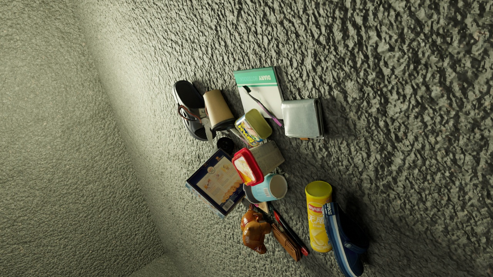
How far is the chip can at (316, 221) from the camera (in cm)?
99.3
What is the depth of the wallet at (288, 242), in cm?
125.5
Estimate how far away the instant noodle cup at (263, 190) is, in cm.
115.0
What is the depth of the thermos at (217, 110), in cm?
121.9
